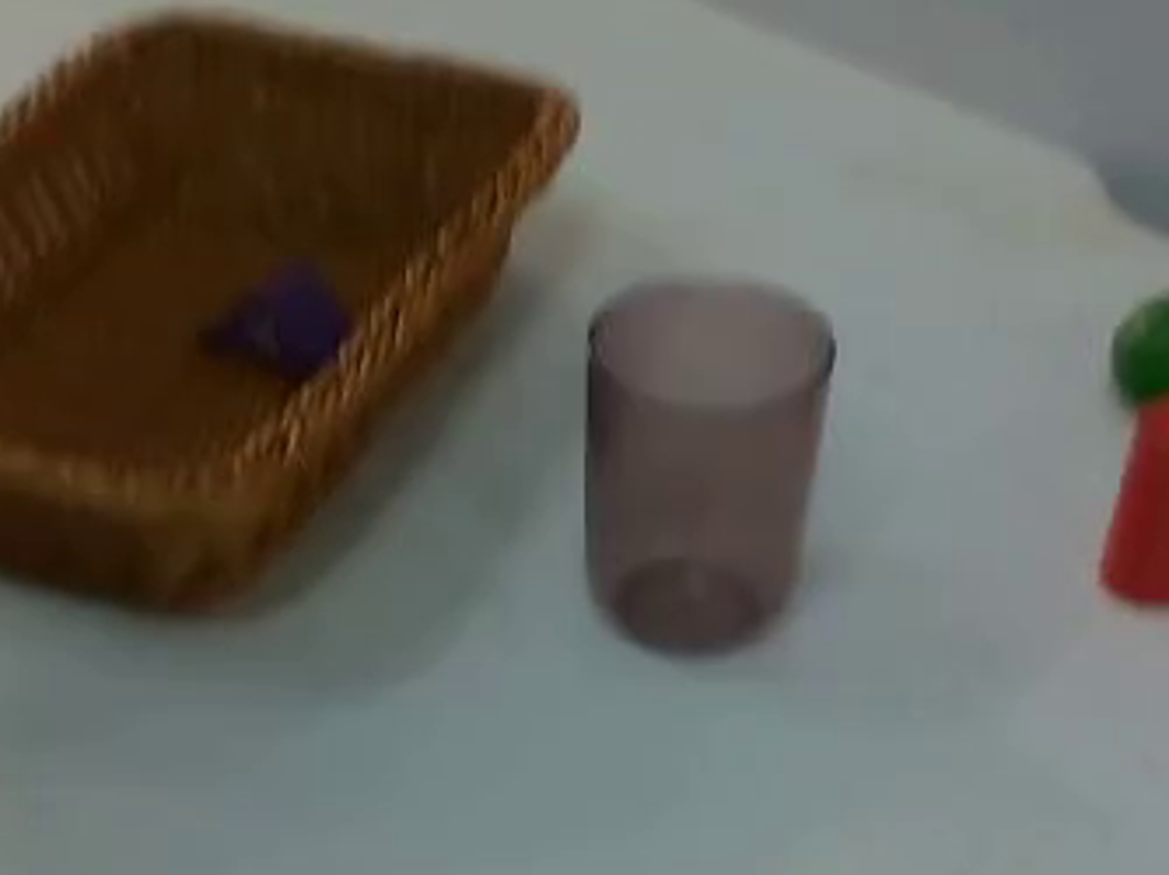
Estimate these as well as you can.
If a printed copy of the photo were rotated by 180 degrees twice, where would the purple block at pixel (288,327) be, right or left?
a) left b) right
a) left
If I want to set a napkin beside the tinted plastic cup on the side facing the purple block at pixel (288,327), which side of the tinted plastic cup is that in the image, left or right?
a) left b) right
a) left
